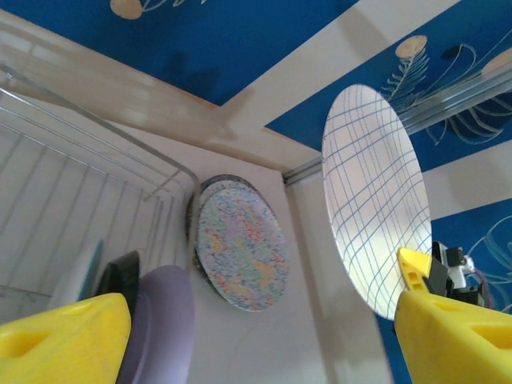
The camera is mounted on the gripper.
Measured along the approach axis, the fingertips are short of the white grid-lined plate @ [376, 195] by 23.7 centimetres.
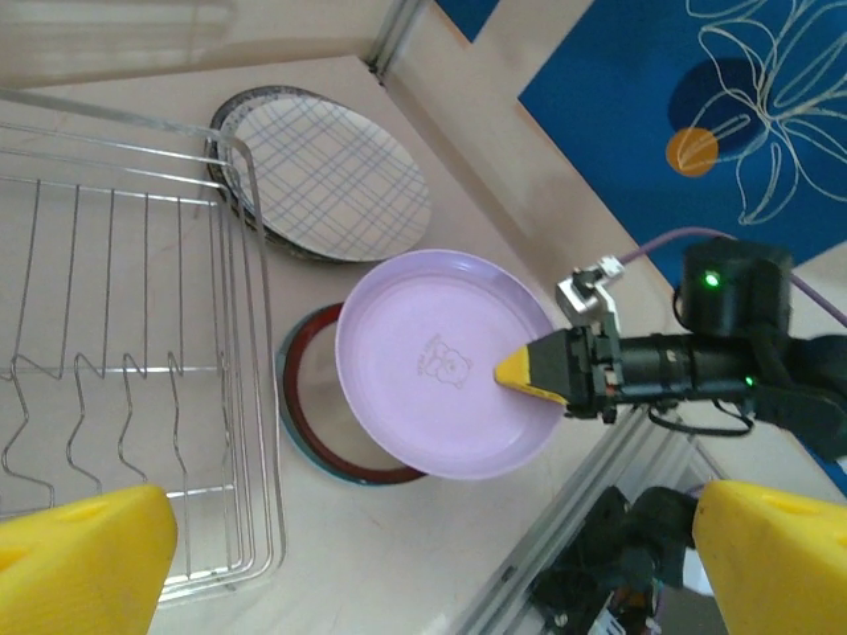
Measured along the approach axis, the fingertips are short of the rack @ [136, 367] by 31.9 centimetres.
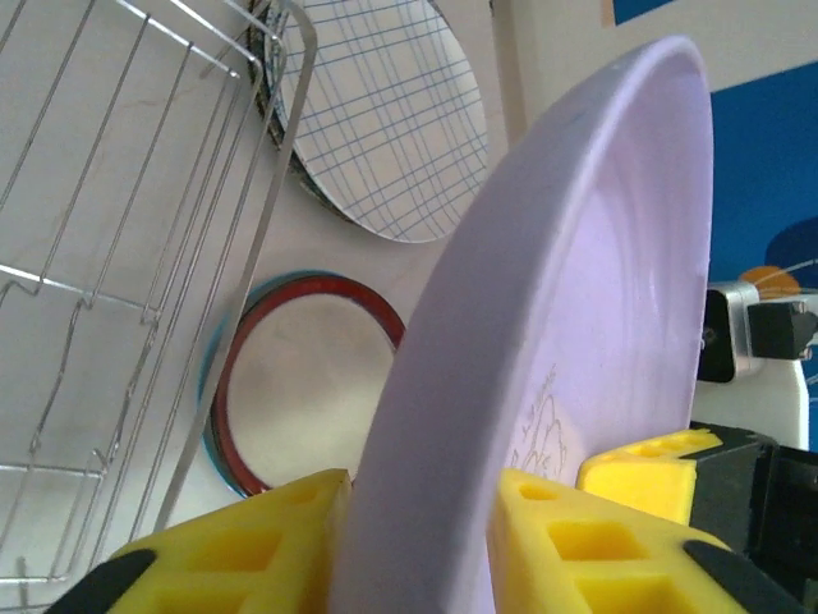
Measured along the approach axis, the fingertips are short of the rack @ [137, 160] by 29.2 centimetres.
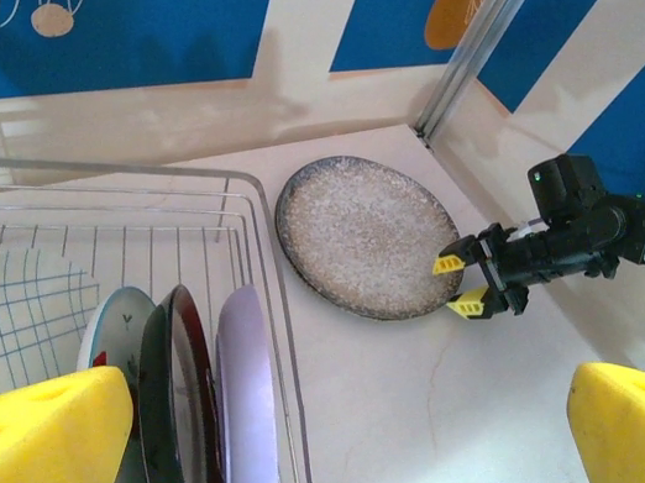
Measured along the approach axis, the fingertips are short of the small white plate @ [115, 327] by 19.5 centimetres.
